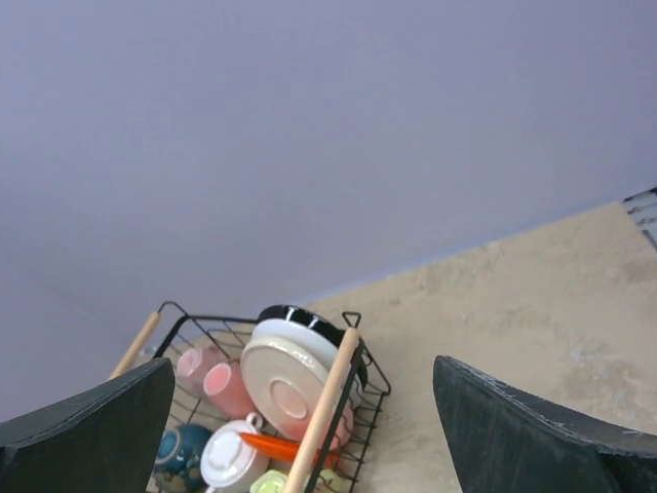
<question>Given the rack near (323, 411) and point (101, 468), return the one farther from the camera.</question>
<answer>the rack near (323, 411)</answer>
<question>What is the range offset of point (3, 188) behind point (494, 442)? No need to be exact.</question>
<answer>around 70 centimeters</answer>
<question>Kindly provide the distance between point (298, 117) and the rack near (323, 411). No need to be exact.</question>
<answer>around 43 centimeters</answer>
<question>For this photo, is point (506, 371) or point (287, 192) closer to the camera?</question>
<answer>point (506, 371)</answer>
